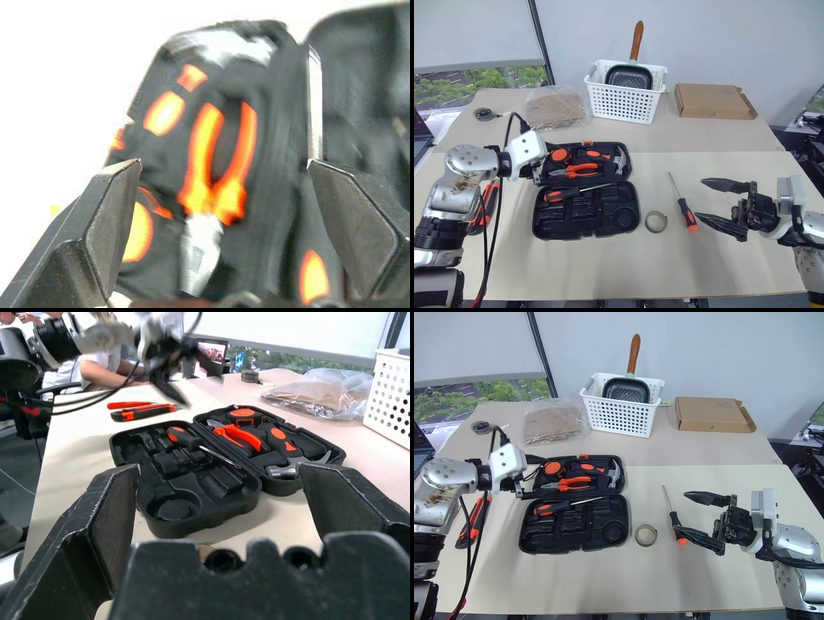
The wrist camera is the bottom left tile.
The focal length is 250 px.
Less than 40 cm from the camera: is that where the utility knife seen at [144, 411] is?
nope
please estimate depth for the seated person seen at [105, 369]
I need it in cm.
Roughly 110.2 cm.
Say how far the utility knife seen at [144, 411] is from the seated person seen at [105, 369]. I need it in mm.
Around 690 mm, point to point.
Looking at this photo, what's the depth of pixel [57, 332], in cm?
It's about 32.9 cm away.
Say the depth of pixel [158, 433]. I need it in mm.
429 mm.
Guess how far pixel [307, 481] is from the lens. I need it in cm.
Pixel [307, 481] sits about 9.2 cm away.
